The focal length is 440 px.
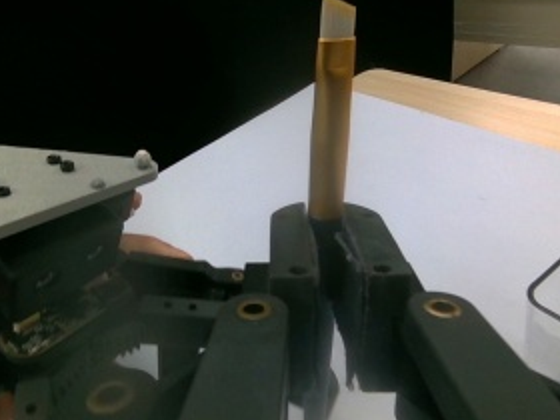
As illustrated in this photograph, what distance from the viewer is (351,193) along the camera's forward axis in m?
0.39

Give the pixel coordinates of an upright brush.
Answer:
(329, 123)

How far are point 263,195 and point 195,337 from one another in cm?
27.3

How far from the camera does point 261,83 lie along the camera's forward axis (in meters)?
0.95

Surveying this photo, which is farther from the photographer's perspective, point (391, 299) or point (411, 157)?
point (411, 157)

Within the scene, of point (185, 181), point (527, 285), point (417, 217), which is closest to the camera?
point (527, 285)

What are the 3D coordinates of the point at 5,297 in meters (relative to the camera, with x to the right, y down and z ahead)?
(-0.087, 0.028, 0.138)

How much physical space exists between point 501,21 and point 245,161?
1.38 m

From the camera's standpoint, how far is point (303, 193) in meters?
0.42

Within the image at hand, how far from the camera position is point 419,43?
1.22m

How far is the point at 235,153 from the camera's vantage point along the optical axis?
1.704 feet

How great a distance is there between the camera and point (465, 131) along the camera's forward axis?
41.9 centimetres

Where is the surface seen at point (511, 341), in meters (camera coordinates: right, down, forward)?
(0.132, 0.075, 0.245)

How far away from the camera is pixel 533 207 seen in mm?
318

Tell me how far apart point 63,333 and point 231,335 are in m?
0.11

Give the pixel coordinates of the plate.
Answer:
(11, 179)

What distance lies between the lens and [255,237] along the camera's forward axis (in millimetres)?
385

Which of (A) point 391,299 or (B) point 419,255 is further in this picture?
(B) point 419,255

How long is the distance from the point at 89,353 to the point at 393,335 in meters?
0.12
